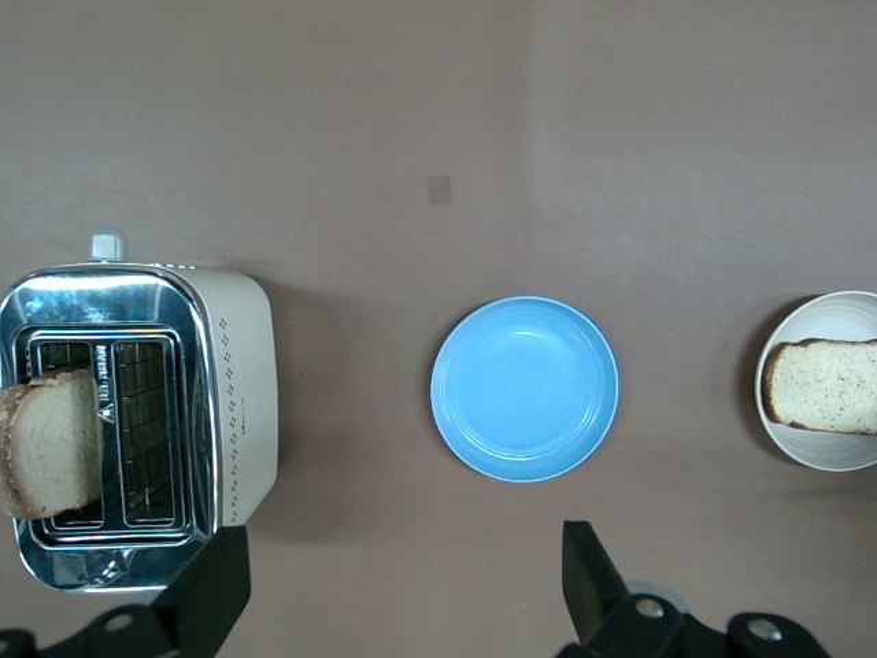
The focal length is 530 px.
Query: The blue plate at x=526, y=388 sits on which side of the fingers, left or right?
Result: right
Query: The toaster at x=240, y=396 sits on which side of the fingers, left or right?
Result: left
Query: Tell me the distance between the camera and the toaster at x=240, y=396. Use mm. Number only.
Result: 441
Query: Tell me the along-axis distance from the gripper's tips to the blue plate at x=526, y=388. Use mm. Number only.
Result: 407
